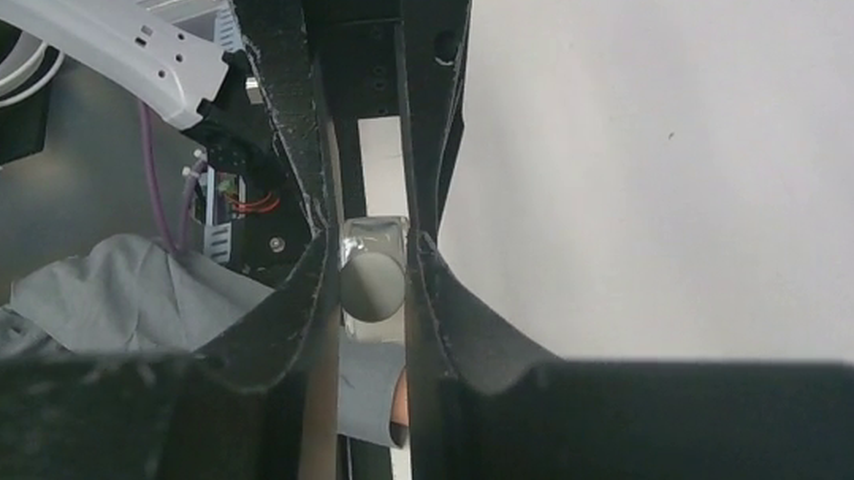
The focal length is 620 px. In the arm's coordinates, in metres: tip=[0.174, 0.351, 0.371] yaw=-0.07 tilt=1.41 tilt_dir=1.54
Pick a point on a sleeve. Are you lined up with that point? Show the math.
Sleeve: pixel (369, 365)
Going straight down, the gripper lands at: (513, 433)
Error right in the image ~ -0.091 m
Error up in the image ~ 0.043 m
Image right, in the arm's axes = (cos(yaw), sin(yaw)) = (cos(-0.07), sin(-0.07)) = (0.998, -0.070)
Image up, in the arm's axes = (-sin(yaw), cos(yaw)) = (0.070, 0.998)
Move = error right * image right + error up * image up = -0.091 * (0.998, -0.070) + 0.043 * (0.070, 0.998) = (-0.088, 0.049) m
Target = tip + move = (0.174, 0.351) + (-0.088, 0.049) = (0.086, 0.400) m
Length of the move = sqrt((-0.088)**2 + 0.049**2) = 0.101 m
Lined up (within 0.02 m)? 0.101 >= 0.02, so no
